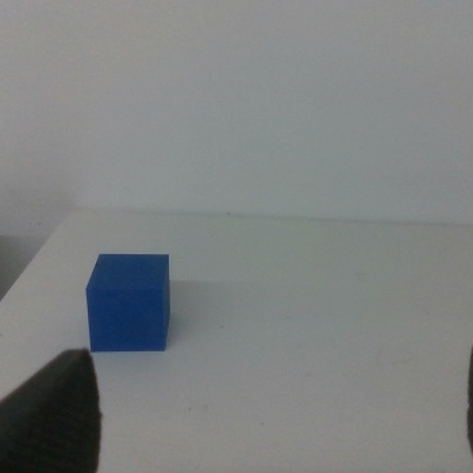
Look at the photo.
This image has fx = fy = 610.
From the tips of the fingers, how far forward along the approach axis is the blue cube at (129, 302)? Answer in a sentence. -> In the pointing direction, the distance still to close between the jaws and the blue cube at (129, 302) is 27.2 centimeters.
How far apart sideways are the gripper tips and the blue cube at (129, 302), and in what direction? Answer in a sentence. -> For the fingers to line up with the blue cube at (129, 302), the hand should shift 9.9 centimeters to the left.
